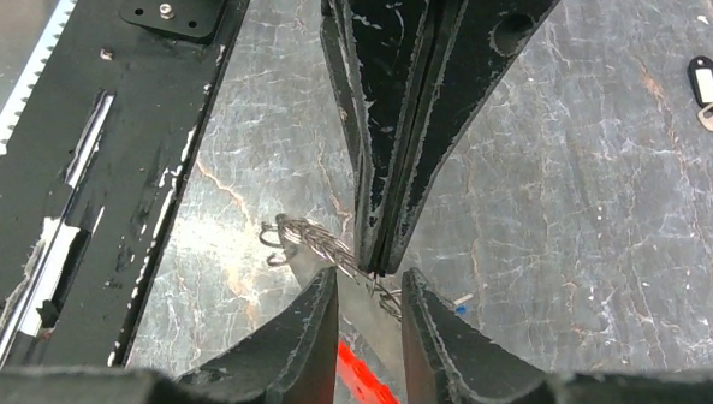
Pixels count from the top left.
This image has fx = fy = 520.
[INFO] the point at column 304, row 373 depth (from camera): 7.8 cm
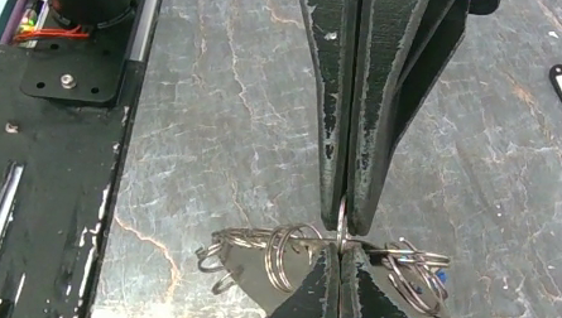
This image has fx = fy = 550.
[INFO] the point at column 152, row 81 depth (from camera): 46.5 cm
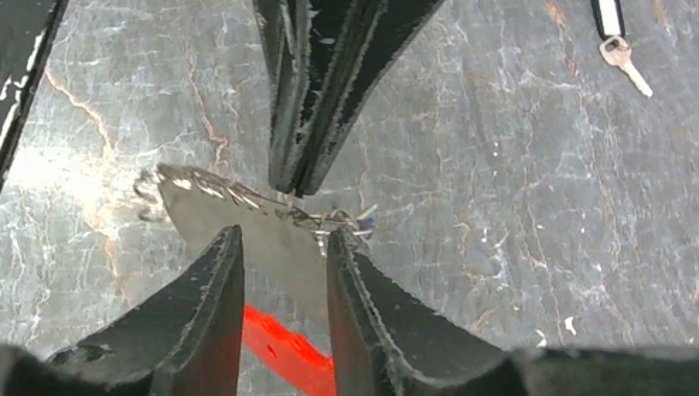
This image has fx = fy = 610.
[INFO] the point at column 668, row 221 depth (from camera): 45.1 cm
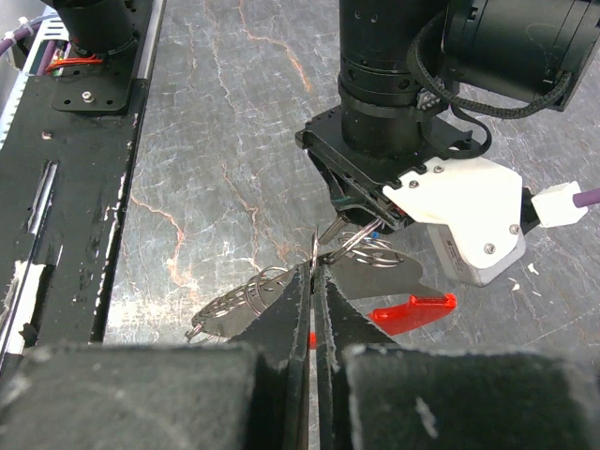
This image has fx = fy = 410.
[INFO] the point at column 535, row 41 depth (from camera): 15.1 cm
